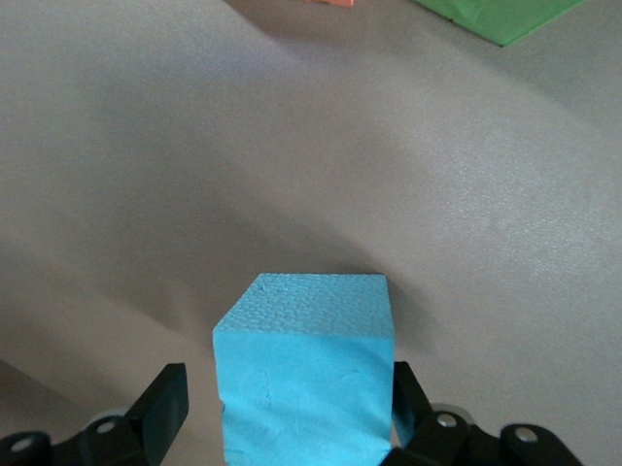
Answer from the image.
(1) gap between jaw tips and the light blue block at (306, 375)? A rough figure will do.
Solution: ~6 cm.
